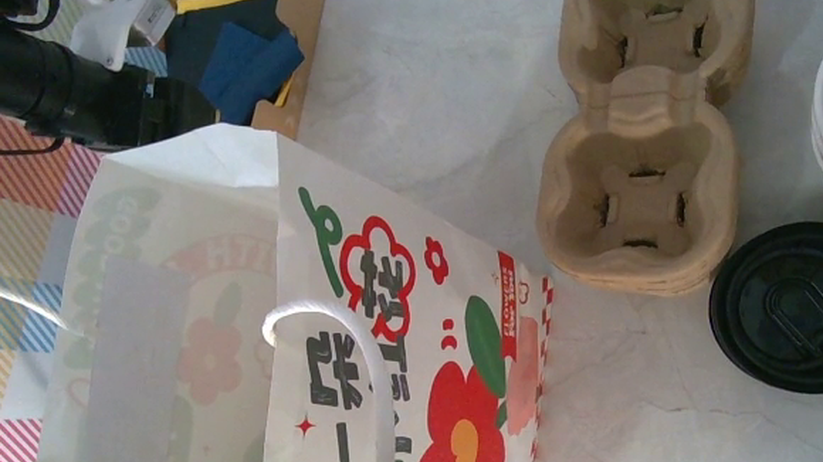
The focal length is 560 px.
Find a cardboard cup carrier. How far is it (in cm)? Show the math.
Location: (646, 124)
Edge pixels: (570, 120), (733, 134)
Apparent span = sqrt((733 - 570)**2 + (134 - 120)**2) = 164 px
Physical span ~ 9.1 cm
Depth = focal length * physical span / apparent span = 560 * 9.1 / 164 = 31.1 cm
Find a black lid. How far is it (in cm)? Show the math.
Location: (809, 305)
Edge pixels: (808, 221), (808, 393)
Apparent span = 393 - 221 = 172 px
Physical span ~ 9.1 cm
Depth = focal length * physical span / apparent span = 560 * 9.1 / 172 = 29.6 cm
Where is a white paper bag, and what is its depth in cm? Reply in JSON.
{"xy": [355, 393], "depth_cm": 20.0}
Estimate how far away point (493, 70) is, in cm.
46.8
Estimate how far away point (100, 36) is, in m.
0.420
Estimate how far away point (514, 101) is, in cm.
45.2
